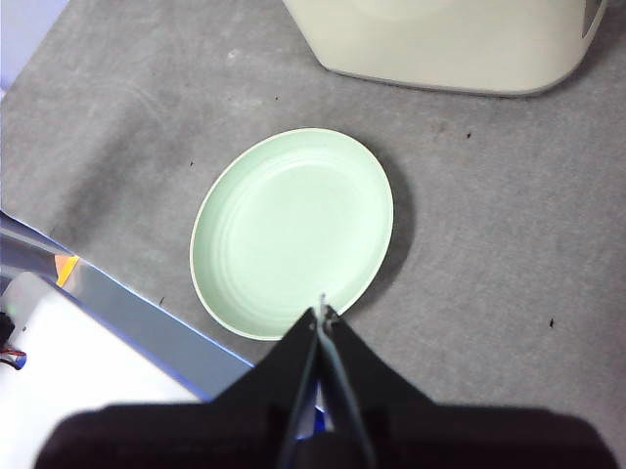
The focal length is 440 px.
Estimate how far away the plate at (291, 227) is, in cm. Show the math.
True size ≈ 19.7 cm
Opposite edges: (191, 272), (389, 190)
Apparent size = sqrt((389 - 191)^2 + (272 - 190)^2) = 214 px
Depth = focal length * true size / apparent size = 440 * 19.7 / 214 = 40.5 cm
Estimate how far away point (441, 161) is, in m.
0.378
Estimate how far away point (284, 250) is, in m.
0.402
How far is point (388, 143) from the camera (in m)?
0.407
